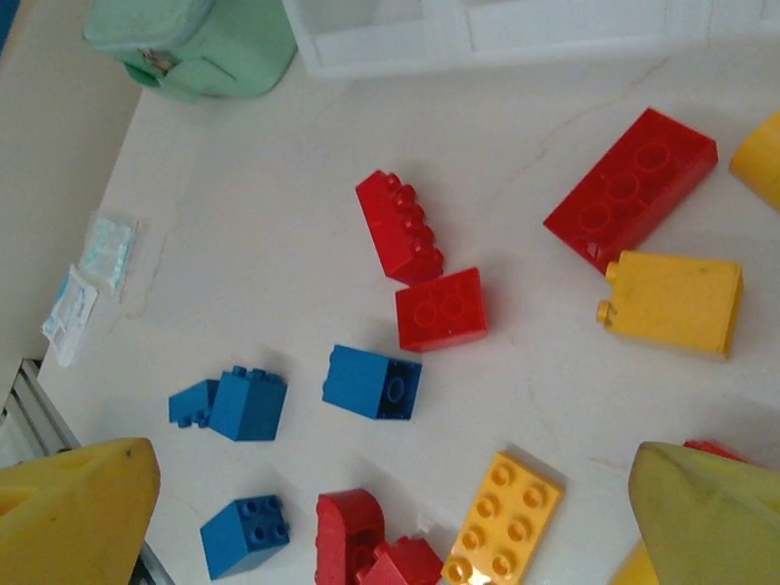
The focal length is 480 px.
Comparing the container located at [188, 49] with the yellow brick located at [516, 502], which one lies closer to the fingertips of the gripper?
Answer: the yellow brick
On the image's horizontal axis, does the blue lego located at [372, 384] fall left or right of the yellow brick located at [516, 502]?
Answer: left
Destination is the blue lego located at [372, 384]. Moving the container located at [188, 49] there: closer to the camera or farther from the camera?
Answer: closer
Which vertical direction in the frame gets the blue lego located at [372, 384] over to the container located at [188, 49]?
Answer: up
